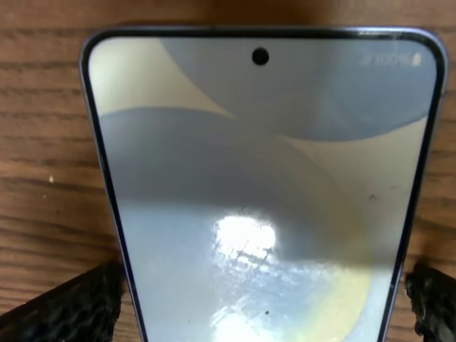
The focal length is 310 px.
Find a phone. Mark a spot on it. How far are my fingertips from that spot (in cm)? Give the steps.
Where the fingertips would meet: pixel (266, 281), depth ≈ 9.5 cm
Phone: pixel (263, 123), depth ≈ 7.2 cm
Forward = object depth - fingertip depth = 7.2 - 9.5 = -2.3 cm
Right of the fingertips ≈ -0.1 cm
Down from the fingertips ≈ -4.5 cm
Distance = √(forward² + right² + down²) = √((-2.3)² + (-0.1)² + (-4.5)²) = 5.1 cm
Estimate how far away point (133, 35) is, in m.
0.067
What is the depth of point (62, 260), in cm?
9.3
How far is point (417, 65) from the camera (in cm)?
6.8
